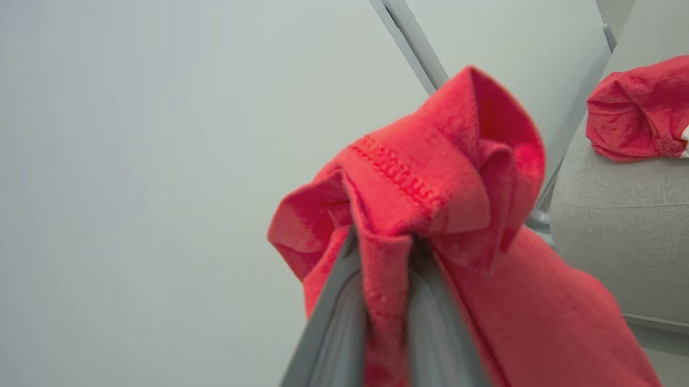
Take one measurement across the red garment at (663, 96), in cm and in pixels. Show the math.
Physical size ≈ 12.0 cm
Opposite edges: (662, 62), (667, 156)
Size in the image = sqrt((667 - 662)^2 + (156 - 62)^2) = 94 px
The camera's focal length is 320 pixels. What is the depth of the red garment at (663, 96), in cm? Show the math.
Distance from the camera = focal length * physical size / size in the image = 320 * 12.0 / 94 = 40.9 cm
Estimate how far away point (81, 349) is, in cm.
35.2
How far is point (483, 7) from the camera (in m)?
0.805
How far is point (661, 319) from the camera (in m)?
0.477
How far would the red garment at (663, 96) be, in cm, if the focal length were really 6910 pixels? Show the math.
Distance from the camera = focal length * physical size / size in the image = 6910 * 12.0 / 94 = 882.1 cm
